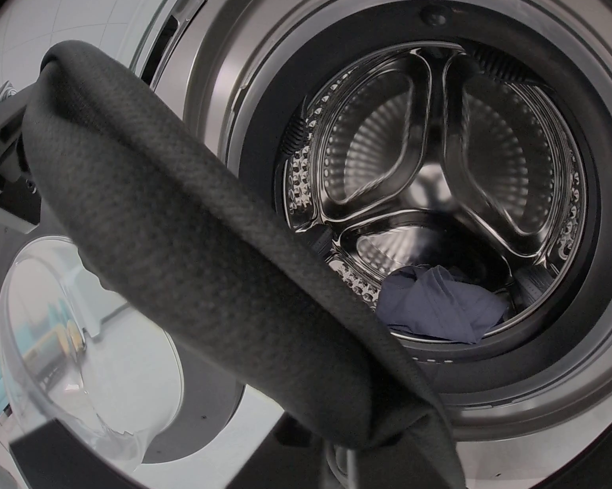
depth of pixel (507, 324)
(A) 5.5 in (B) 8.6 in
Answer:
(A)
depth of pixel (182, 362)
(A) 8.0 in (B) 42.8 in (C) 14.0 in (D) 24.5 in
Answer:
(A)
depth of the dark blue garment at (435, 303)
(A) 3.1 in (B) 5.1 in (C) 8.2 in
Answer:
(C)
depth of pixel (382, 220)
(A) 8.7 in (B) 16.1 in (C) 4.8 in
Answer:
(B)
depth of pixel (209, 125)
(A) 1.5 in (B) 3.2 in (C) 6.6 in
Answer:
(C)
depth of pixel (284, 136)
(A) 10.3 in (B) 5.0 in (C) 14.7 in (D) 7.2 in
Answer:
(D)
